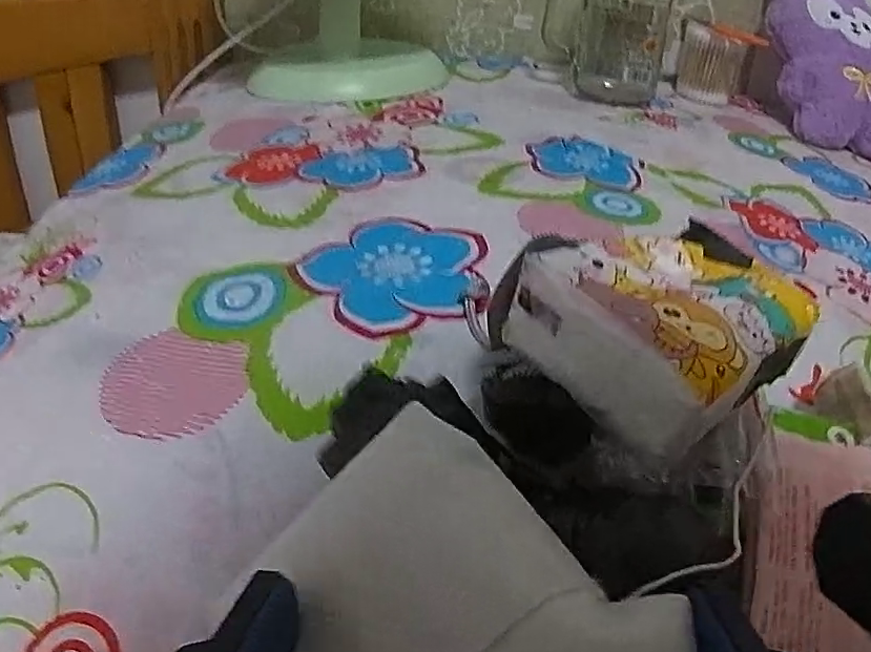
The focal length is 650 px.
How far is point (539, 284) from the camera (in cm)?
13.7
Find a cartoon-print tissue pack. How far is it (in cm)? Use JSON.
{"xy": [661, 335], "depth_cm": 12.4}
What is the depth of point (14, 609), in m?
0.134
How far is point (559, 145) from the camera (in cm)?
39.4
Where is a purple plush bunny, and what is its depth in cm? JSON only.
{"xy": [835, 88], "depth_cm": 46.7}
